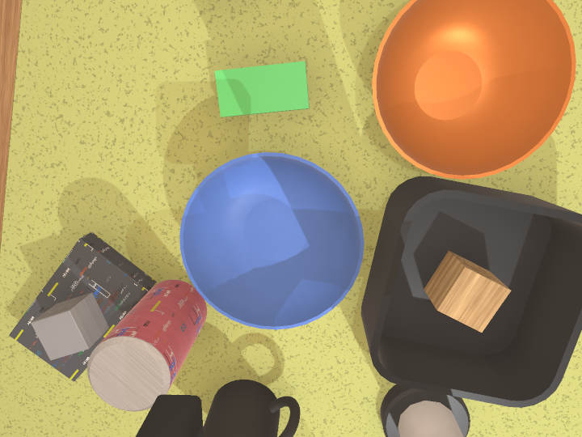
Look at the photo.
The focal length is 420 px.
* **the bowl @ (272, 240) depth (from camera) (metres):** 0.412
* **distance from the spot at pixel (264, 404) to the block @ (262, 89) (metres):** 0.310
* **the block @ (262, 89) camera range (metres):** 0.355
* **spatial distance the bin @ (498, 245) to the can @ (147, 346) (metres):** 0.327
